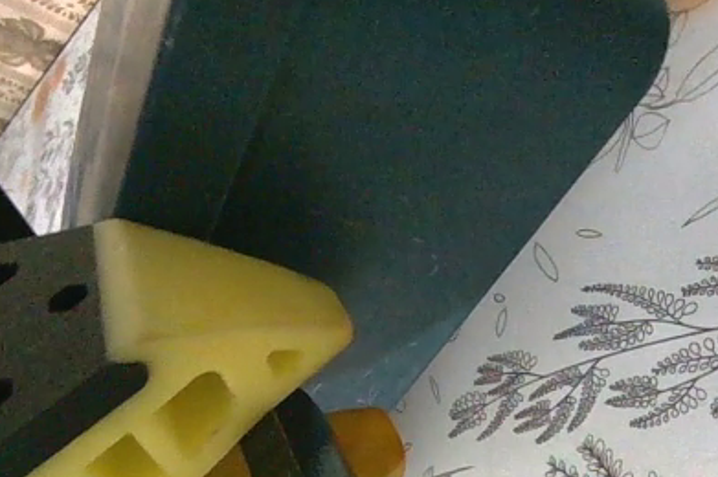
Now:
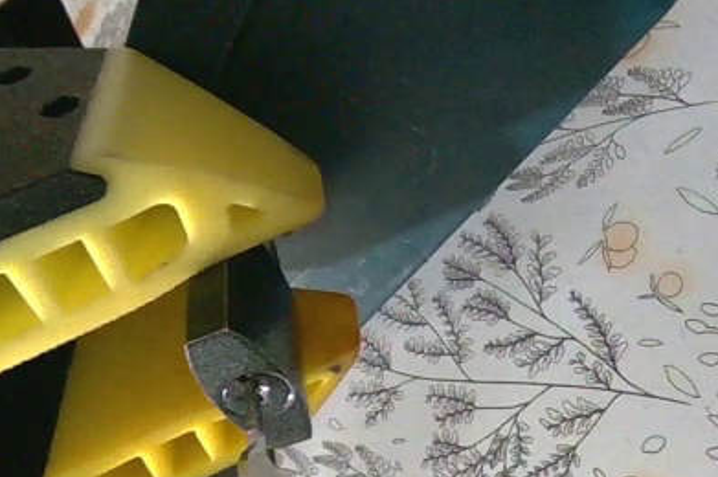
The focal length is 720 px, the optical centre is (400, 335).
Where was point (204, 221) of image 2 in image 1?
moved
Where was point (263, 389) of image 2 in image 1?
moved
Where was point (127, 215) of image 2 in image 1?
moved
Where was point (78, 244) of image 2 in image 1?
moved
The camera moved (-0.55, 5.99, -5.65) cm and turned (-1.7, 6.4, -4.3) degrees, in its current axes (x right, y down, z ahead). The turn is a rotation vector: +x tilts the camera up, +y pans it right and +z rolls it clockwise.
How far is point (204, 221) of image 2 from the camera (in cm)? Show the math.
In image 1: it moved, so can't triangulate
Depth by eye ≈ 10.3 cm
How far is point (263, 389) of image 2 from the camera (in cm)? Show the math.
In image 1: it moved, so can't triangulate
Depth by eye ≈ 11.0 cm
